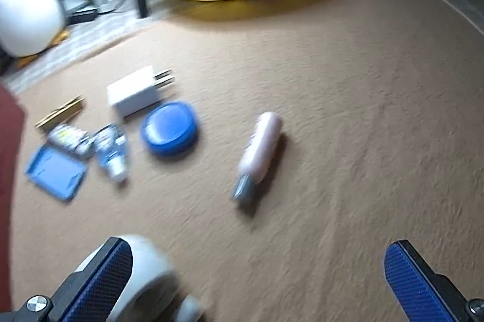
### If the wrist turned the camera away from the blue case seen at <51, 170>, would it be turning right or left? Return JSON.
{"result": "right"}

### Seen from the camera, in which direction would pushing the white plug seen at <135, 92> sideways never bring it nearer to the bottle seen at <254, 164>: right or left? Return JSON.
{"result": "left"}

### If the two objects switched spots, which would shift right in the camera's view, the white plug seen at <135, 92> or the bottle seen at <254, 164>? Return JSON.
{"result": "the white plug"}

